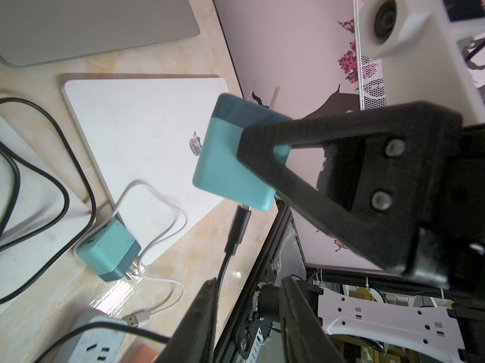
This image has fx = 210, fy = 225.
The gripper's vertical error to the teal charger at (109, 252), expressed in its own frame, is 2.9 inches down.
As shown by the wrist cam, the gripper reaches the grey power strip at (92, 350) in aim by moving down.
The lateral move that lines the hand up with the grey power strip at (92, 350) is 5.6 inches to the left.
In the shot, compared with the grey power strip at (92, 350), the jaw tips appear higher.
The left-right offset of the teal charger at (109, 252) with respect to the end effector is 5.4 inches to the left.
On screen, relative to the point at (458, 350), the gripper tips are higher.
